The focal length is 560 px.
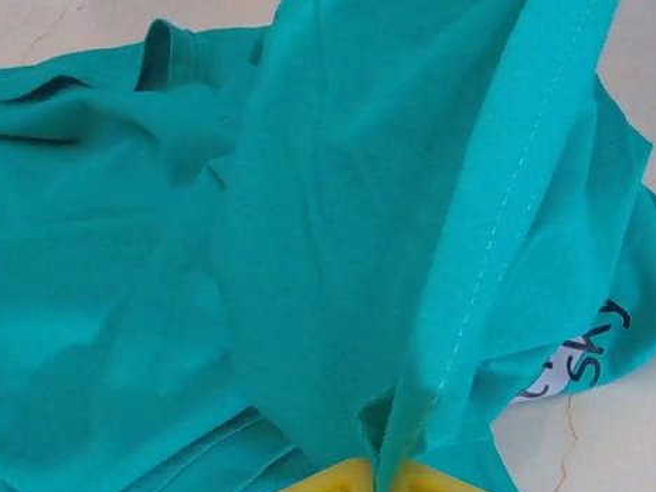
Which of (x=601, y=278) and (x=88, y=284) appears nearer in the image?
(x=601, y=278)

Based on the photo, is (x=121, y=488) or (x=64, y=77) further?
(x=64, y=77)

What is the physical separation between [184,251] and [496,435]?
0.126m

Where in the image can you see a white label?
(583, 362)

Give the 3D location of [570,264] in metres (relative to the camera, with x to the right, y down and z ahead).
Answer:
(0.063, 0.005, 0.140)

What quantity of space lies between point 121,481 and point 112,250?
88mm

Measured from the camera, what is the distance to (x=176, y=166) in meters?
0.242

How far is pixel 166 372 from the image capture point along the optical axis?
0.179 m

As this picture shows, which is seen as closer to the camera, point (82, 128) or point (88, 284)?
point (88, 284)

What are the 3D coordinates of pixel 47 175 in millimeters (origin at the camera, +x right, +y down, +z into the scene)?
(-128, -32, 268)

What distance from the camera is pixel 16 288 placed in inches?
8.19

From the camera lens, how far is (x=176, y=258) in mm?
202

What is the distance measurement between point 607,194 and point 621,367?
0.214ft

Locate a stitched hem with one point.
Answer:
(505, 227)

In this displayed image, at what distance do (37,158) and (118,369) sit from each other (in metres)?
0.147

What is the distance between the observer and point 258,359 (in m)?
0.142

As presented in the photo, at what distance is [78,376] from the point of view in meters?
0.190

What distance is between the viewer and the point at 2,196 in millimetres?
263

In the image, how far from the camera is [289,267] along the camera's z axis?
5.45 inches
